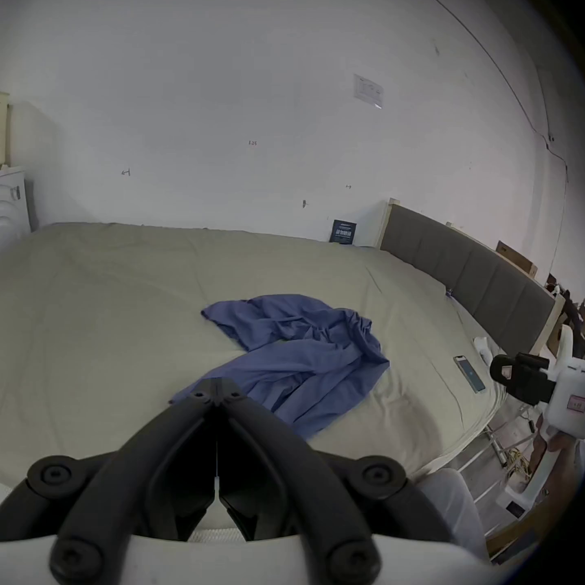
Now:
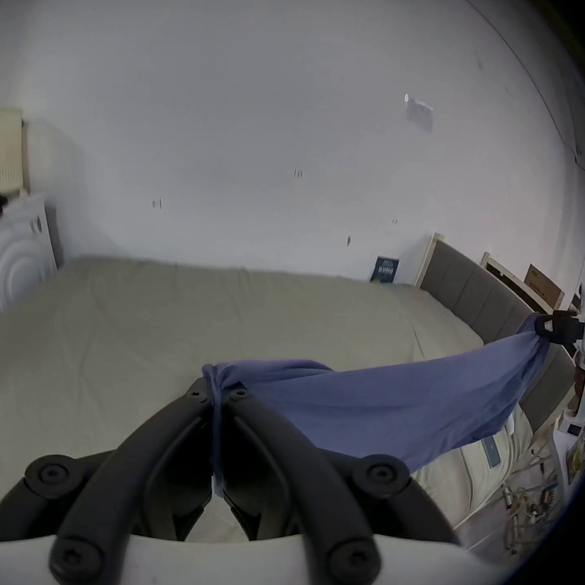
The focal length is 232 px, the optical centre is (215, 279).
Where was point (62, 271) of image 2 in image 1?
[36, 233]
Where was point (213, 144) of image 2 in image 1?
[177, 117]
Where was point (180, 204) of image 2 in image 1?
[147, 171]
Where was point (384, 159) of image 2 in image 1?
[335, 130]
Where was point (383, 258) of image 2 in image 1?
[340, 221]
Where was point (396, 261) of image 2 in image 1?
[353, 225]
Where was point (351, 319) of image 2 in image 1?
[305, 262]
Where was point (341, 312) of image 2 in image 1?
[295, 257]
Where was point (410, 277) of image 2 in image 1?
[369, 240]
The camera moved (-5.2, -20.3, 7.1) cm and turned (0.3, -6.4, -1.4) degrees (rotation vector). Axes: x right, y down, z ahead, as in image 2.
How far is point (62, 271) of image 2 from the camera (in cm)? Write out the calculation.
Same point in image 1: (36, 233)
Lens distortion: too large to triangulate
Depth ≈ 91.8 cm
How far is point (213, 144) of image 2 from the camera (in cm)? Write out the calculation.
Same point in image 1: (177, 117)
Lens distortion: too large to triangulate
Depth ≈ 90.3 cm
